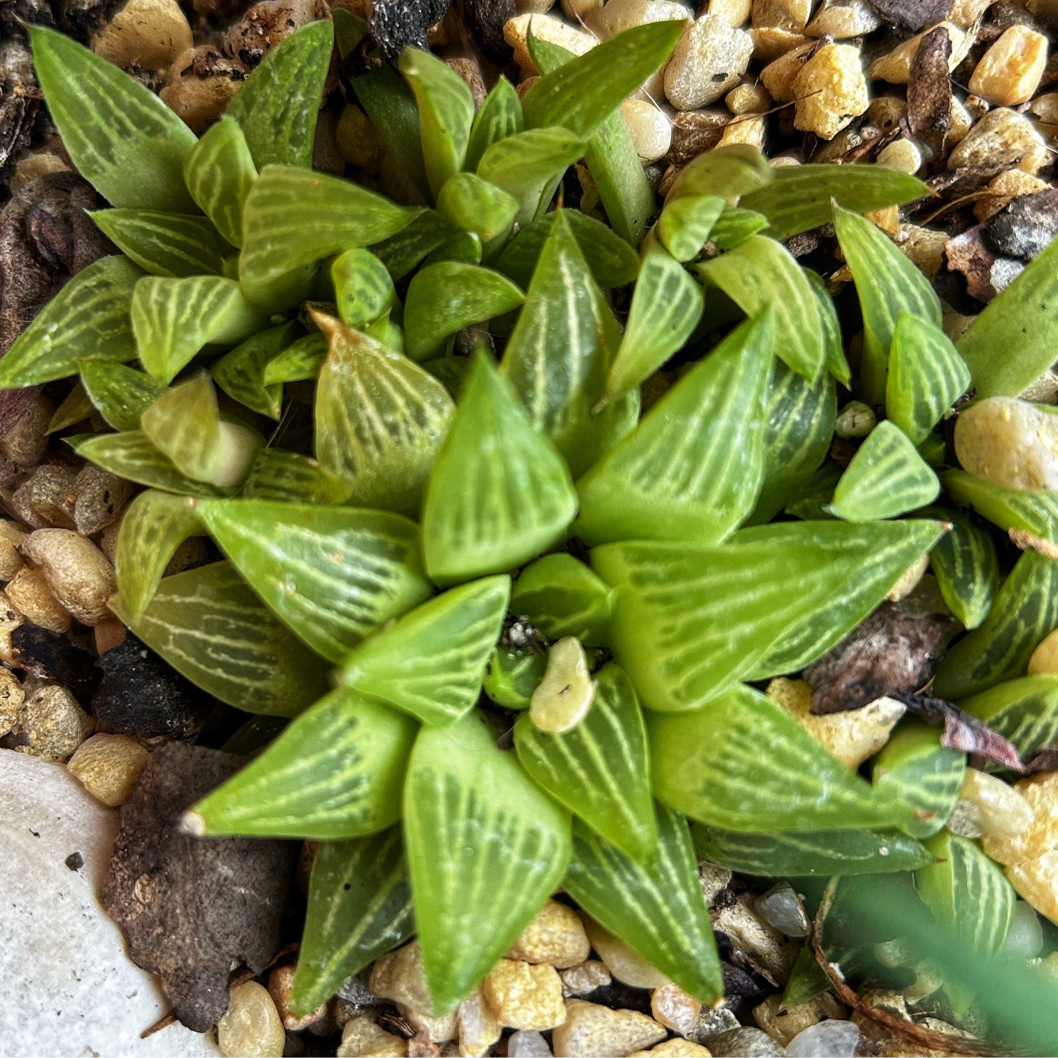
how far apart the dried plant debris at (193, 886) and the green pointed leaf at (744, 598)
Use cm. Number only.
6.1

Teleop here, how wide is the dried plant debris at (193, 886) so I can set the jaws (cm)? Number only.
1.9

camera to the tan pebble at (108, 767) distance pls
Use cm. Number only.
14.8

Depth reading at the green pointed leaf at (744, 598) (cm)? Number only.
11.9

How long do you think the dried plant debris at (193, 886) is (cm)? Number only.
2.7

